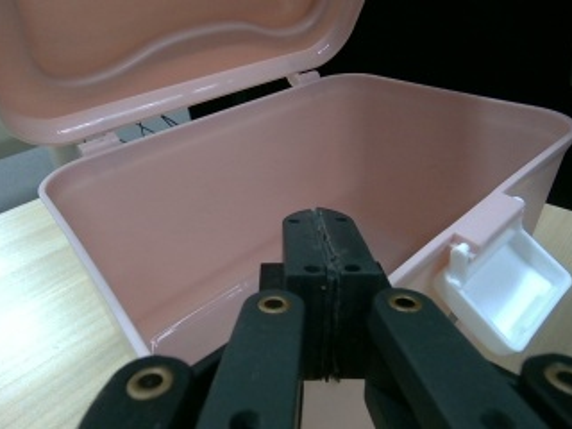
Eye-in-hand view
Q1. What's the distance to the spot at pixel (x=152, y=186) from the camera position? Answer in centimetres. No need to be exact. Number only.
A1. 22

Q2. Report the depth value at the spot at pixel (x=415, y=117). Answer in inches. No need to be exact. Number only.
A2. 10

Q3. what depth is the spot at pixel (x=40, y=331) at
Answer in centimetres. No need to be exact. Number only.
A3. 27

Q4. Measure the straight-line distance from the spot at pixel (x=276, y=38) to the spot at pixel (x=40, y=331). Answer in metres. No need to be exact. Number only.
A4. 0.26

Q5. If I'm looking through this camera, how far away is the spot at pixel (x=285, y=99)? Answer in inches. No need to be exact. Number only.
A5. 10

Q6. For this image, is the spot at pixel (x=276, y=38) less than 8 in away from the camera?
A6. No

